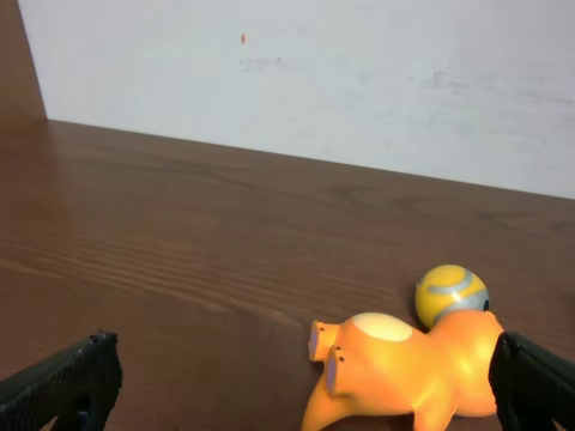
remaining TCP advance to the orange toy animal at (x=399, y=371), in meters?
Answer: 0.088
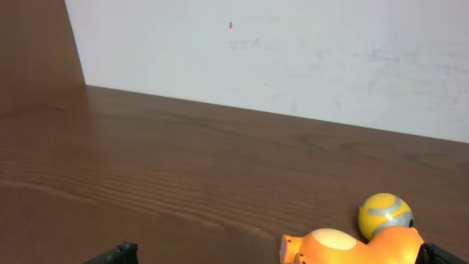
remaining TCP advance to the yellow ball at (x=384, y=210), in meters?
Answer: 0.176
